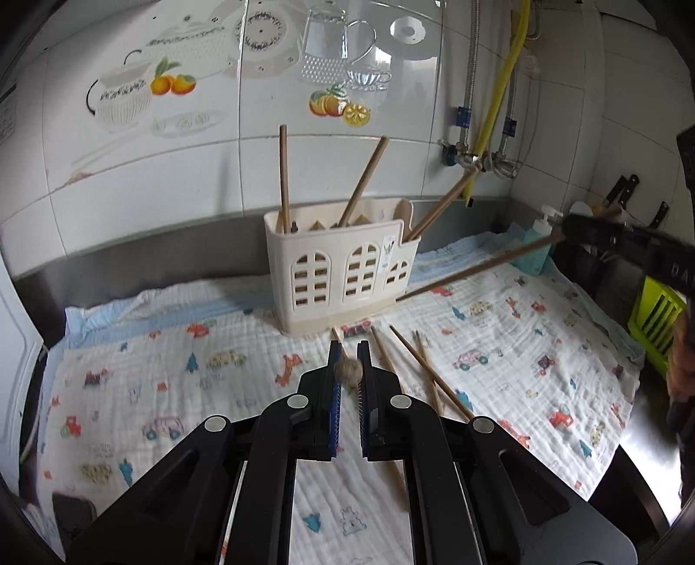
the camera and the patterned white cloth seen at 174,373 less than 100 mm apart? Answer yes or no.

No

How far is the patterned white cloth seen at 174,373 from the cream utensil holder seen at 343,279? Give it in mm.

236 mm

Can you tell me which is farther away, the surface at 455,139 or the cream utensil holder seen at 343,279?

The surface at 455,139

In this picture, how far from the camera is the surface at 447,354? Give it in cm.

32.1 cm

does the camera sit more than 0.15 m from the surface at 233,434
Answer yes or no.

No

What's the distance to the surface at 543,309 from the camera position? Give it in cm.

40.6 cm

